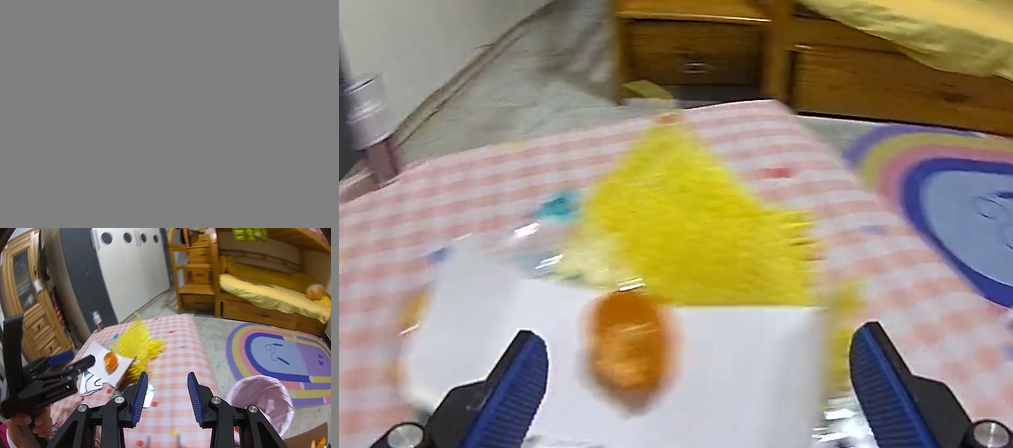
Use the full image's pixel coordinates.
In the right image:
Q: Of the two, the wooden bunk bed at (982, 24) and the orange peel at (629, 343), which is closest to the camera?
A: orange peel
